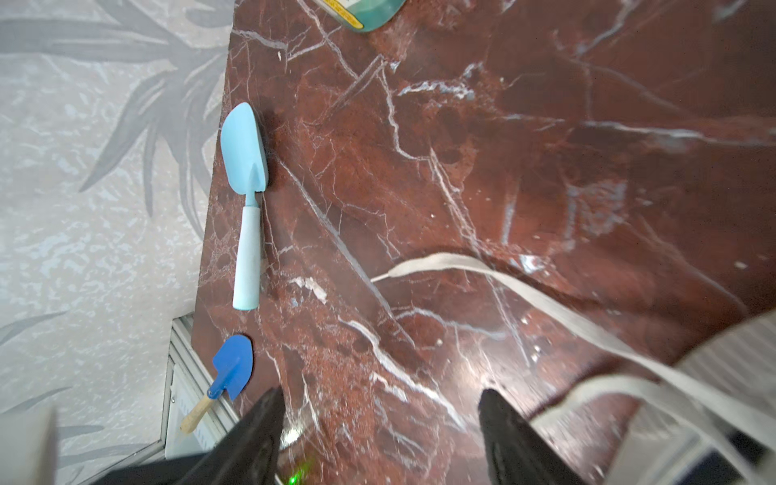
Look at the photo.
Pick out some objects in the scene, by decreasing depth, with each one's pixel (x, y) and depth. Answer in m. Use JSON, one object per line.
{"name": "blue shovel", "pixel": [233, 363], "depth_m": 0.354}
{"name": "blue shovel", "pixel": [244, 156], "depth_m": 0.285}
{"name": "white strap", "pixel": [669, 401], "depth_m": 0.118}

